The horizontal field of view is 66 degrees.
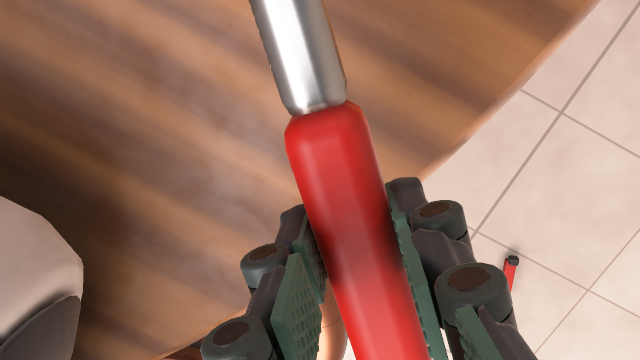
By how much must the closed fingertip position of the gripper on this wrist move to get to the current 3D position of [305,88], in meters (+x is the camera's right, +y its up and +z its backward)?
(-0.017, 0.050, 0.021)

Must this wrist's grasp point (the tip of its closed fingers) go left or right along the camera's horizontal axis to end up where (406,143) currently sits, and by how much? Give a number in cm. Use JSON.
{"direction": "right", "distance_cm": 3.6}

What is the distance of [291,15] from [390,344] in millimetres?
115

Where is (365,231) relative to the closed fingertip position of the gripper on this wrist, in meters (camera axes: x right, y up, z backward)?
(0.002, 0.006, 0.011)

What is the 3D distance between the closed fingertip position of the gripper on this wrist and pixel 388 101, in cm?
12.5

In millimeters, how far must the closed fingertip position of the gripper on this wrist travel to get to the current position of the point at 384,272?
13

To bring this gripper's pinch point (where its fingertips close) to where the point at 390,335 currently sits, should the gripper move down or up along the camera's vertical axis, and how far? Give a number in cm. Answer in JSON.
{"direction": "down", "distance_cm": 3.2}

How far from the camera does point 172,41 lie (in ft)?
0.884

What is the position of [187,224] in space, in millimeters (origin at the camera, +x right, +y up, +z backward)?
(-82, -28, -306)

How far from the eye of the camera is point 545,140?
1.012 metres

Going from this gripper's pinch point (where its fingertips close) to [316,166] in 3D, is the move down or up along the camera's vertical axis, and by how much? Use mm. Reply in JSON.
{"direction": "up", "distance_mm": 27}

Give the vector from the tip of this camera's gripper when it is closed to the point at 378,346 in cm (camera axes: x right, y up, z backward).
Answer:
(0.8, -3.7, -0.5)

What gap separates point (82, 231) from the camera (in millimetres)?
312

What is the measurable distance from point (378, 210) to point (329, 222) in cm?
1.6

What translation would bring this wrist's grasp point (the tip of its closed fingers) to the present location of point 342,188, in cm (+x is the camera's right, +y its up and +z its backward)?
(-0.6, 2.0, 1.6)

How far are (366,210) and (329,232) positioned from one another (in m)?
0.014

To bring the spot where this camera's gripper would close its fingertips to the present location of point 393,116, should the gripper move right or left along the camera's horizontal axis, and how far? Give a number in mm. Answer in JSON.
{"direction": "right", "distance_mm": 28}

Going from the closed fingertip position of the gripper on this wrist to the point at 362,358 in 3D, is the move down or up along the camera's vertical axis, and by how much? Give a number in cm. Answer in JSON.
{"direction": "down", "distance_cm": 4.3}

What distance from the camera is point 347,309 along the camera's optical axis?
17.2 centimetres

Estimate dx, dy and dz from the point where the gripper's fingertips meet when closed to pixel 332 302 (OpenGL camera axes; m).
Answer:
(0.011, -0.215, -0.789)
